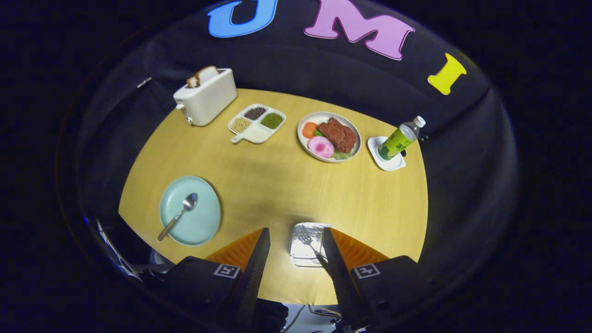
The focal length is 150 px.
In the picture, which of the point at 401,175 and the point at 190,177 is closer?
the point at 190,177

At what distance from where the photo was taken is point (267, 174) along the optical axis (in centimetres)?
38.8

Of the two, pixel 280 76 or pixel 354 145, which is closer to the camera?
pixel 354 145

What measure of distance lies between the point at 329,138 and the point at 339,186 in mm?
162

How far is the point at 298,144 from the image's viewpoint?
440 millimetres

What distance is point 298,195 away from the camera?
368 millimetres

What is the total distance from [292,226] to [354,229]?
0.509 feet

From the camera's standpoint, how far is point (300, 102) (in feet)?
1.77

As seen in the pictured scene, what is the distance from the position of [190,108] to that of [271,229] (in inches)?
18.40

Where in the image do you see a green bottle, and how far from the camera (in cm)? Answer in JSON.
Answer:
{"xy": [400, 138], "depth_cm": 32.8}

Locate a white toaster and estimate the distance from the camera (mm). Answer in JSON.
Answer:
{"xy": [206, 96], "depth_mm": 350}

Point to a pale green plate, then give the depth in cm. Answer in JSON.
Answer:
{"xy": [203, 217], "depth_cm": 31.1}

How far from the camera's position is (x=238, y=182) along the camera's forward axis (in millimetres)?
369

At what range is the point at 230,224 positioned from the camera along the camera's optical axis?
12.58 inches

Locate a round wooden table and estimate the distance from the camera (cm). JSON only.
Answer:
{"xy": [277, 185], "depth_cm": 37.7}

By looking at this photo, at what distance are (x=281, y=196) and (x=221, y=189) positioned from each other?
0.531ft

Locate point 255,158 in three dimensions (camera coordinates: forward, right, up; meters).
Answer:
(0.406, -0.122, 0.045)

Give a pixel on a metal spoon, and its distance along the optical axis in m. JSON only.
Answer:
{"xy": [179, 213], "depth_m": 0.300}

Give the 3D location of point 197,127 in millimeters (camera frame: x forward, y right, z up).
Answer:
(437, -370, 186)

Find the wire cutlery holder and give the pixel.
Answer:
[300, 254]

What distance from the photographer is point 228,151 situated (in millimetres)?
407

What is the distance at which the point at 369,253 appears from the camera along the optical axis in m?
0.09

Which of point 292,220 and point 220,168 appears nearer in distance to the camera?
point 292,220
